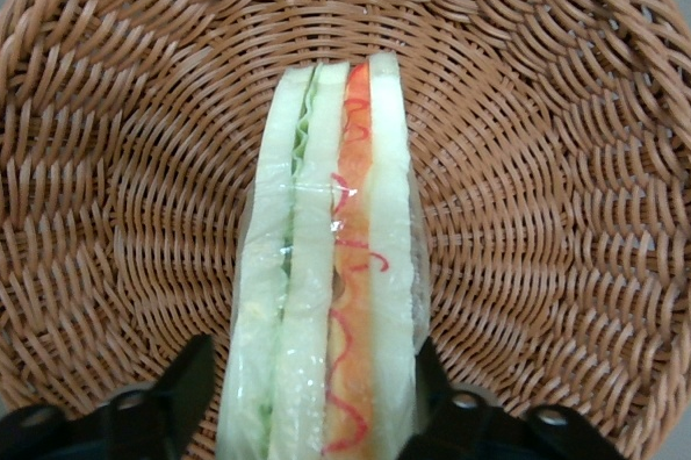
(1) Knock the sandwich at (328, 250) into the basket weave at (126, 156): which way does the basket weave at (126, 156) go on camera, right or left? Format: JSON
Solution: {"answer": "left"}
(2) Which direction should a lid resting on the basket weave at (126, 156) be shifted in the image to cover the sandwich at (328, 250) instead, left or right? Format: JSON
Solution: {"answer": "right"}
